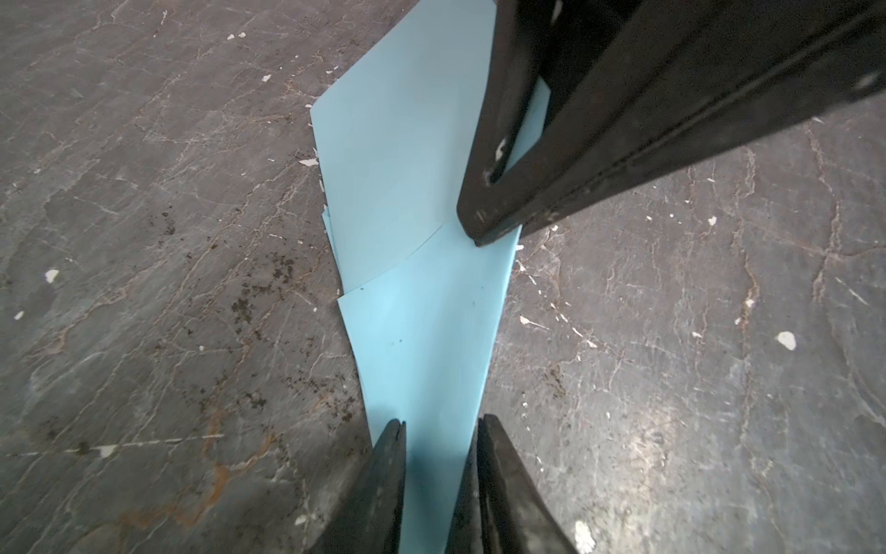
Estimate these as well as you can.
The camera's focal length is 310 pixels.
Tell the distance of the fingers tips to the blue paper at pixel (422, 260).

2.2 inches

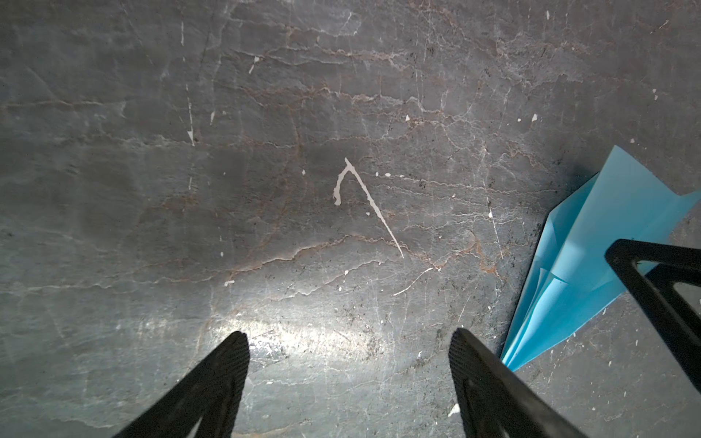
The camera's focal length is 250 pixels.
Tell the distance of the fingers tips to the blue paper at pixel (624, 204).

9.2 inches

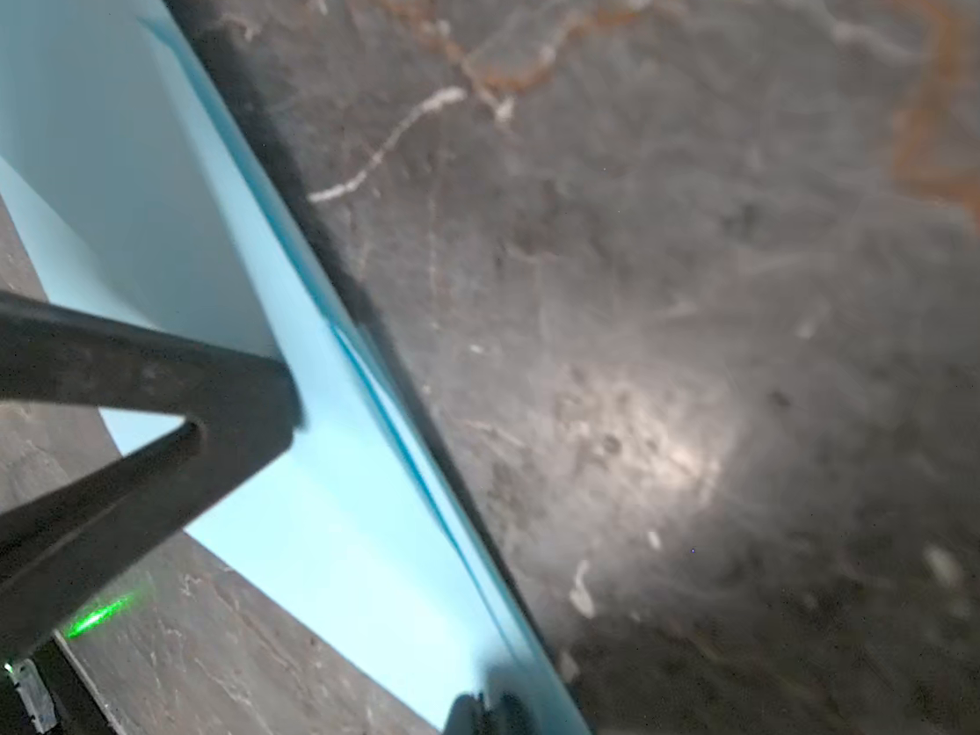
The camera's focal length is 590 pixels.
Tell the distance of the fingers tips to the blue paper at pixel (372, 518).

1.4 inches

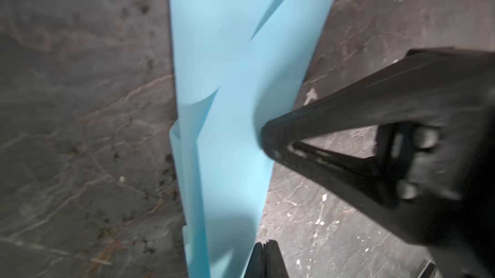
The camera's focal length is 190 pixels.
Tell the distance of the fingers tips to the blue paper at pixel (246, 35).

3.9 inches

